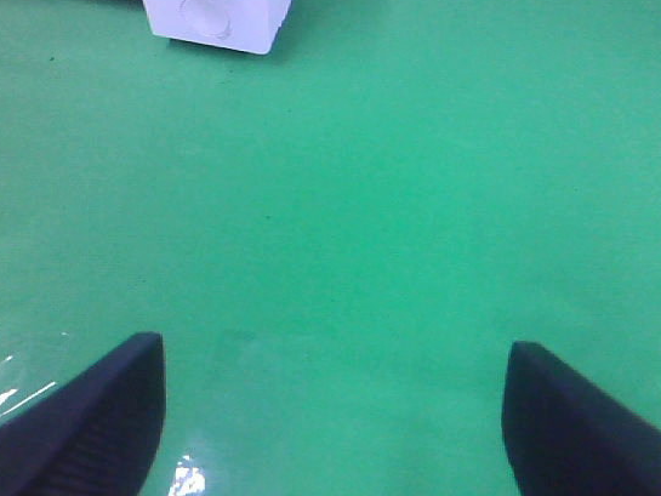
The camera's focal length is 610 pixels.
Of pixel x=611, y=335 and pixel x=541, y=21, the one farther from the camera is pixel x=541, y=21.
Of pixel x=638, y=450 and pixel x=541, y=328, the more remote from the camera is pixel x=541, y=328.
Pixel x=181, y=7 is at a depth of 16 inches.
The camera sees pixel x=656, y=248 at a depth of 16 inches.
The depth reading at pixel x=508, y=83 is 18 inches.
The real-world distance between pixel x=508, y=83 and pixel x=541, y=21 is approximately 3 inches.
